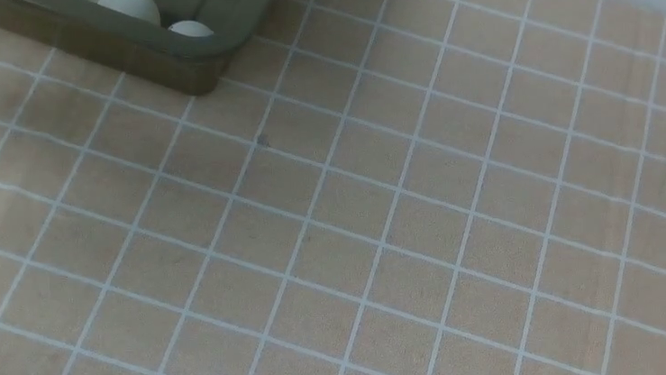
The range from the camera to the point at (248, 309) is 46.6 cm.
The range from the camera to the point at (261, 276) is 47.7 cm.
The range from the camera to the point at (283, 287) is 47.5 cm.
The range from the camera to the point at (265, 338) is 46.0 cm.
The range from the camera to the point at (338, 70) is 55.0 cm.
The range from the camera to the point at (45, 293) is 45.9 cm.
